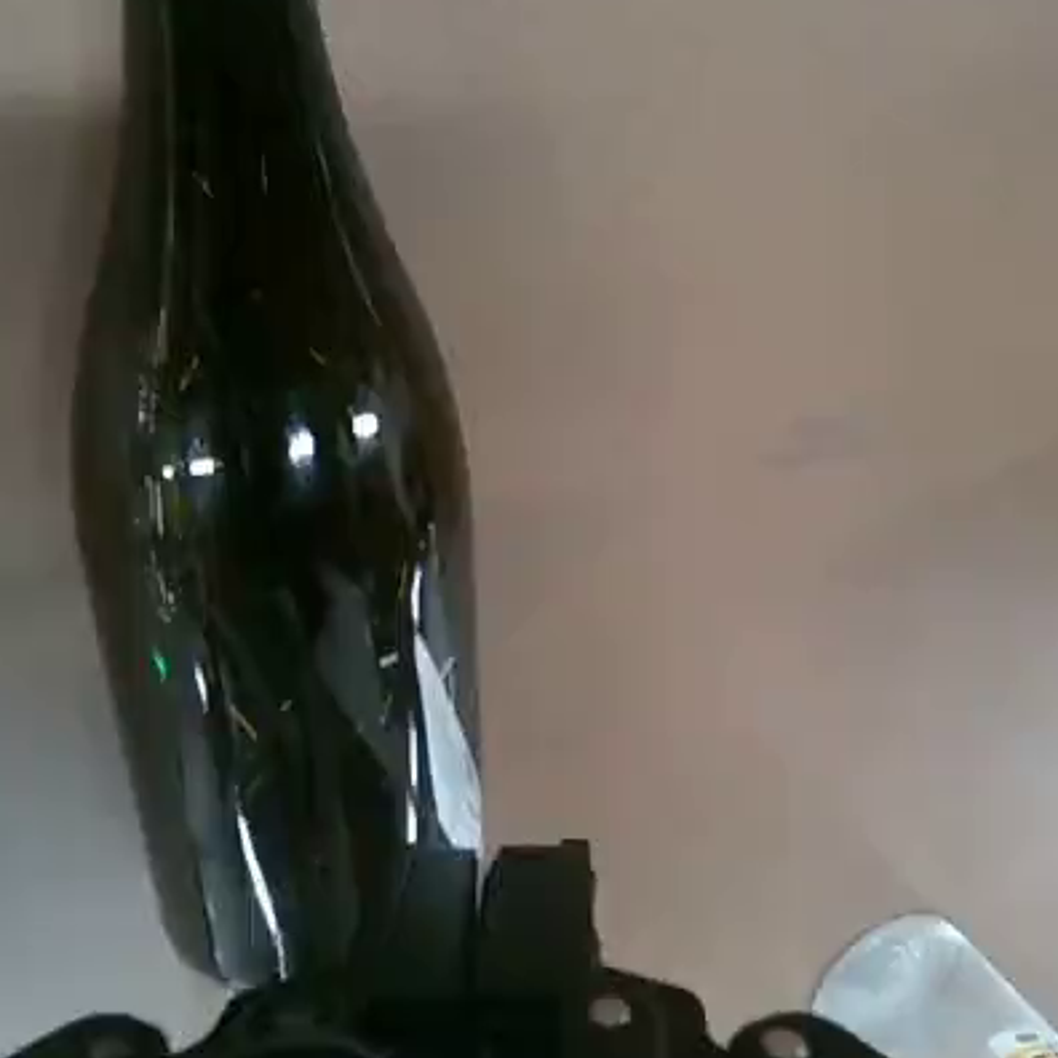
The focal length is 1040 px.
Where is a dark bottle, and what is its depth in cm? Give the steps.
Pixel: (268, 439)
Edge pixels: (76, 456), (461, 441)
Apparent size = sqrt((461 - 76)^2 + (456 - 441)^2) = 385 px
Real size ≈ 7.7 cm
Distance from the camera = focal length * real size / apparent size = 1040 * 7.7 / 385 = 20.8 cm
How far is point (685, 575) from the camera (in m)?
0.344
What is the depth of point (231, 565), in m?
0.197
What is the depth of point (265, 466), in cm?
19.5
